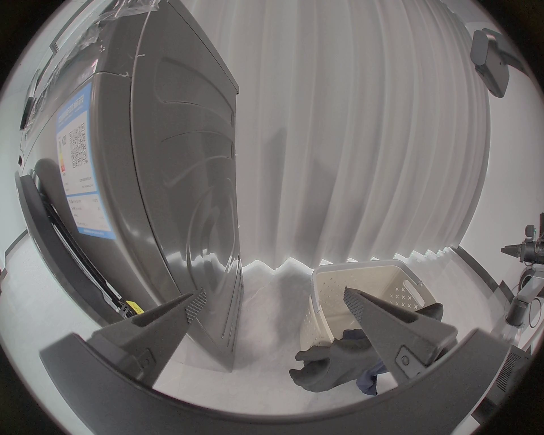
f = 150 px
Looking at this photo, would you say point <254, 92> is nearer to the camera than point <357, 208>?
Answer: yes
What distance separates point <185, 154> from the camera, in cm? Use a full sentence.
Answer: The depth of point <185, 154> is 15.0 centimeters.
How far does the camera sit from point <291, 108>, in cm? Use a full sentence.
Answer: Point <291, 108> is at a depth of 45.2 centimeters.
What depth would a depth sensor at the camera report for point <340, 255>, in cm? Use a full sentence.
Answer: The camera sees point <340, 255> at a depth of 80.5 centimeters.
